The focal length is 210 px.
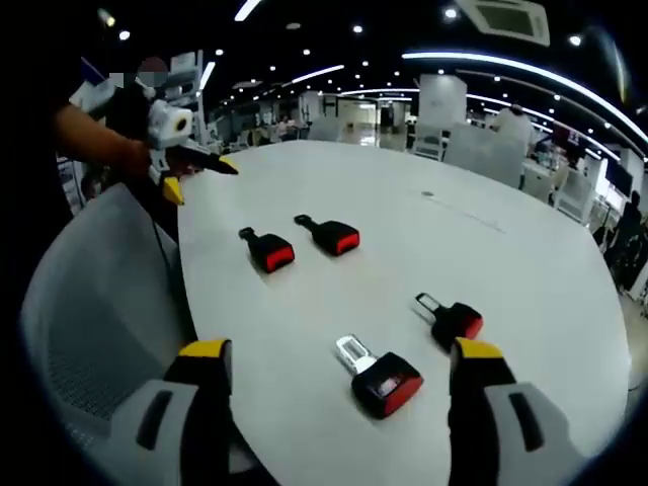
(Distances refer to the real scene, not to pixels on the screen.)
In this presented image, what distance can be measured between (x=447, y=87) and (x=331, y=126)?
407.0 centimetres

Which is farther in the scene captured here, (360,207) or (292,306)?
(360,207)

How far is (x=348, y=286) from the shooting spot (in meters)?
0.273

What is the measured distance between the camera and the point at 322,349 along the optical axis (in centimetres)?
19.8

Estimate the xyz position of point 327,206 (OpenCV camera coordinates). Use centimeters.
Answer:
(-0.8, -9.7, 48.4)

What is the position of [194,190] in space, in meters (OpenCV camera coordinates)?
(-0.518, -0.219, 0.674)

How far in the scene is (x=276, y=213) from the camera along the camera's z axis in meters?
0.461

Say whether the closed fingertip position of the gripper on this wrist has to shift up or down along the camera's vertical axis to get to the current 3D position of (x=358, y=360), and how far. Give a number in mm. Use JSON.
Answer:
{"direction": "down", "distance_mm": 46}

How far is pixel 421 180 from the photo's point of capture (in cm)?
67.2

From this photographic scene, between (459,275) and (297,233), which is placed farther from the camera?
(297,233)

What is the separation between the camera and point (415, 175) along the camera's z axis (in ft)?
2.378

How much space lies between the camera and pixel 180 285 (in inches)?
11.60

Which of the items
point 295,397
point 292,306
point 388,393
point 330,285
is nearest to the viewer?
point 388,393

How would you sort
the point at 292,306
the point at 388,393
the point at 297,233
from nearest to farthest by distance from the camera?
1. the point at 388,393
2. the point at 292,306
3. the point at 297,233

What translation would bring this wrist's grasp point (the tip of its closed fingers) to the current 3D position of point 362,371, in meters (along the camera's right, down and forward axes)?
(0.025, 0.050, 0.046)

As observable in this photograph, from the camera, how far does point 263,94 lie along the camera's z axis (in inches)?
202.90

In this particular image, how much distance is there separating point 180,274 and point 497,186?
1142 mm

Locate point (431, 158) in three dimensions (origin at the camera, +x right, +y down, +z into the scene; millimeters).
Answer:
(1396, -1250, 2547)

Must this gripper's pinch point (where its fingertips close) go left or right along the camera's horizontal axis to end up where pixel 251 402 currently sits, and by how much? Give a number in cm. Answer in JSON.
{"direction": "left", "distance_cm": 7.6}

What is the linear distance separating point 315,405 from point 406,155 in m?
1.231

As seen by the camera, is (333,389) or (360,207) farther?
(360,207)

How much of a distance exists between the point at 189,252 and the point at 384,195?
475 mm

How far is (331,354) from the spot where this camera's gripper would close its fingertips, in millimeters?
80

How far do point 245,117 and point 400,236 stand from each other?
22.299 feet

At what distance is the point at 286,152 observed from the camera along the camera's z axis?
1.192 metres

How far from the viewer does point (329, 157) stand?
977mm

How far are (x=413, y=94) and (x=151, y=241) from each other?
22.306ft
